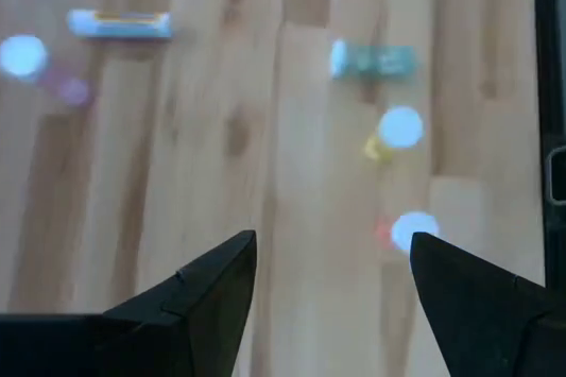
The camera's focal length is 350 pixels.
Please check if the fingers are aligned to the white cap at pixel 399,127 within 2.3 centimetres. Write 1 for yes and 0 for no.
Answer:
0
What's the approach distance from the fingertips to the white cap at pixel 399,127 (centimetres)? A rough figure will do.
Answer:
12 centimetres more.
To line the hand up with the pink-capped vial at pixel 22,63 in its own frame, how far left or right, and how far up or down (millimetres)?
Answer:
To center the pink-capped vial at pixel 22,63 on the tool axis, the gripper moves 185 millimetres left and 57 millimetres up.
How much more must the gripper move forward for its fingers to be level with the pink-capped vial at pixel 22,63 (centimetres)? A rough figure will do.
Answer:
About 12 centimetres along the axis.
